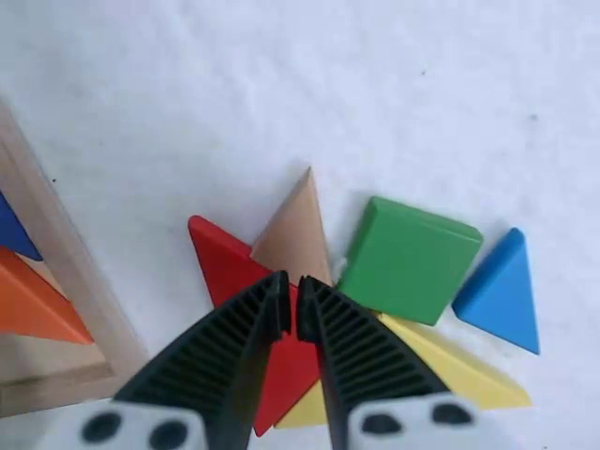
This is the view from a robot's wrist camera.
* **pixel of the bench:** bench not visible
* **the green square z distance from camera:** 13 cm
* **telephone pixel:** no telephone visible
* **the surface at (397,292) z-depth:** 14 cm
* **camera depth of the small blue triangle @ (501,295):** 14 cm
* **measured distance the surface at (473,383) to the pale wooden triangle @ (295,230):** 9 cm
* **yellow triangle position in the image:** (468,382)
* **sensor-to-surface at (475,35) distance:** 11 cm
